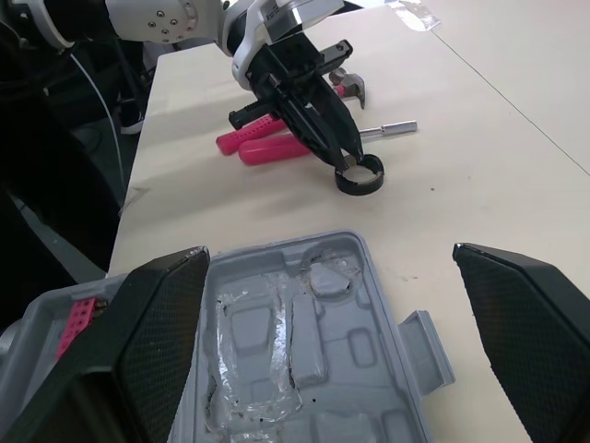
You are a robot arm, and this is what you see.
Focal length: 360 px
Could you estimate how far pixel (433, 13) is from the camera?
539 millimeters
Of the two, pixel (421, 335) and pixel (42, 56), which one is farther back?
Pixel (42, 56)
What margin of depth does pixel (265, 17) have over pixel (562, 370)?
176 millimeters
Depth estimate for pixel (468, 196), please.
287 millimeters
What is the depth value of pixel (429, 370)?
189 millimeters
Please estimate how far pixel (468, 196) lies from pixel (433, 13).
390 millimeters
